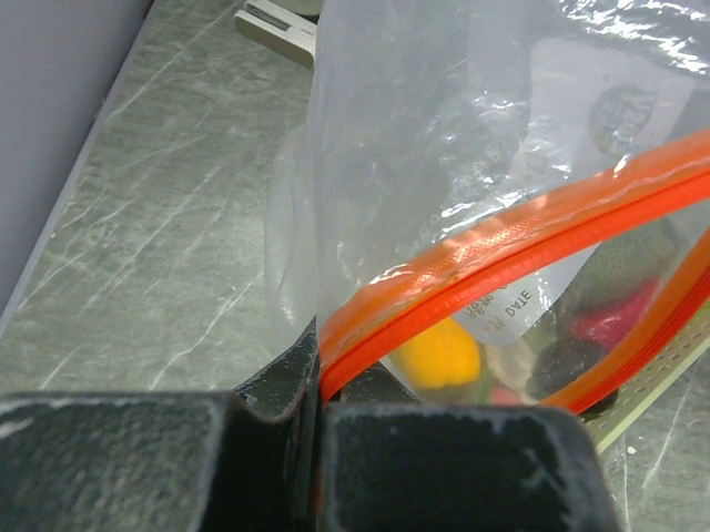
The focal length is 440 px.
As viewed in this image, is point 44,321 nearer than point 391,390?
No

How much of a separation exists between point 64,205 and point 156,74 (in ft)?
0.568

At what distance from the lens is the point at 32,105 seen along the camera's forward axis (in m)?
0.404

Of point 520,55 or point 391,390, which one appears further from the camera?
point 520,55

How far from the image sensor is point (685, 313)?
9.6 centimetres

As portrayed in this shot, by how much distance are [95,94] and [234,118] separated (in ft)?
0.537

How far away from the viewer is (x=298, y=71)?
1.605 ft

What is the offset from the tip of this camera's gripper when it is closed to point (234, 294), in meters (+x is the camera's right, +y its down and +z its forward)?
(-0.115, 0.005, 0.266)

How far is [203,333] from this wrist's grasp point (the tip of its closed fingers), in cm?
29.3

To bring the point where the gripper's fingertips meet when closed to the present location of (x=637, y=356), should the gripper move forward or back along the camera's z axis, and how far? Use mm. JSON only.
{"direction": "back", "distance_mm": 43}

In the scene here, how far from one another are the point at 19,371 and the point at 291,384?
417mm

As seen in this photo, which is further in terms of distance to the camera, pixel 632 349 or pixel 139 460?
pixel 632 349

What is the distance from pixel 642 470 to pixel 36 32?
2.246ft

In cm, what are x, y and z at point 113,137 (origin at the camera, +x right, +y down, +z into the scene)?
(-25.1, -13.7, 45.0)

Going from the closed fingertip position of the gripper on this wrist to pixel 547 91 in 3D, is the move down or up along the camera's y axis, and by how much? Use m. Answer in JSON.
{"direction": "up", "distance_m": 0.089}

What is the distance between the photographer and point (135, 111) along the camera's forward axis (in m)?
0.460

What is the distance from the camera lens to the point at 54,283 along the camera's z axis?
0.405m

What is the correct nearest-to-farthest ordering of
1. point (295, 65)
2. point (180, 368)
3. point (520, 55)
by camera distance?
point (520, 55), point (180, 368), point (295, 65)

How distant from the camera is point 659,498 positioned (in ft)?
1.288

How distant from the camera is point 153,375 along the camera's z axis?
0.390 meters

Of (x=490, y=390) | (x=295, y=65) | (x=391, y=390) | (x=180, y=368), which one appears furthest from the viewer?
(x=295, y=65)

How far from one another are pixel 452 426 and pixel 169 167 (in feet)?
1.549

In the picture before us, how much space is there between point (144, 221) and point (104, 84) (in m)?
0.192

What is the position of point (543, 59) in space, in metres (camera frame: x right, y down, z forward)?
(0.076, -0.085, 0.174)

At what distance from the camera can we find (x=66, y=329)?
39.5 centimetres

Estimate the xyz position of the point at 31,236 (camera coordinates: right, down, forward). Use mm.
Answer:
(-327, -33, 435)

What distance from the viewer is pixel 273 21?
47.5 cm
